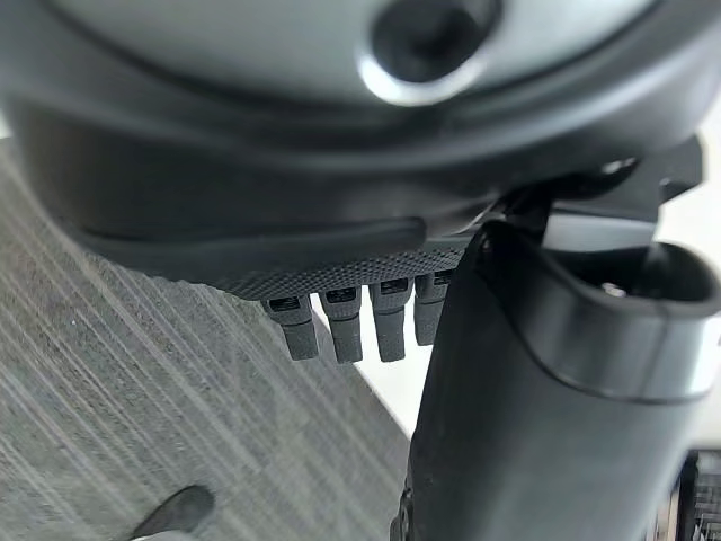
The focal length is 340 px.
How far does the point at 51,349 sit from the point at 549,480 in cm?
53.5

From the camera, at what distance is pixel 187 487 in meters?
0.440

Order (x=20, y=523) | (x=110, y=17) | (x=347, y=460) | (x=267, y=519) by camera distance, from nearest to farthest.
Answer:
(x=110, y=17), (x=20, y=523), (x=267, y=519), (x=347, y=460)

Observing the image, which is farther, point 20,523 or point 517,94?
point 20,523

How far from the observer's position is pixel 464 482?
64 mm

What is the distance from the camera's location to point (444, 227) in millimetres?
63

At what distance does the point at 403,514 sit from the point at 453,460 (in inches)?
1.88

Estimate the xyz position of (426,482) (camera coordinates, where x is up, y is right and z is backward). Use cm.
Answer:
(-4.4, 1.1, -7.5)

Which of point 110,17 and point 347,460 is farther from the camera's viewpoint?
point 347,460

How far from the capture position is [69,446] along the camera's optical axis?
0.388 m

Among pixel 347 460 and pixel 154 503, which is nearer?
pixel 154 503

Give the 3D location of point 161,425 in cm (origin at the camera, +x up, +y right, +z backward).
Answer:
(-18.2, -27.6, -43.9)

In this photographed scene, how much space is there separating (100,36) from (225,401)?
51.8 cm

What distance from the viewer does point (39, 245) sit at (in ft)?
1.336

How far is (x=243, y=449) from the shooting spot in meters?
0.482

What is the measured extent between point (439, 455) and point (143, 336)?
495mm

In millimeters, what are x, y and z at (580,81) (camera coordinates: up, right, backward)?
(25, 25, -42)

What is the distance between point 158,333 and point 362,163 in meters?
0.507

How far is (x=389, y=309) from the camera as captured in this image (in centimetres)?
14.6

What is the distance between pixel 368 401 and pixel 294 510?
19.4cm

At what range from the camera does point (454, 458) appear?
65mm

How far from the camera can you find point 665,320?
1.58 inches

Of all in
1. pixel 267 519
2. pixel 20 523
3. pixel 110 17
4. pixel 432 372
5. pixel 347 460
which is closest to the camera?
pixel 110 17
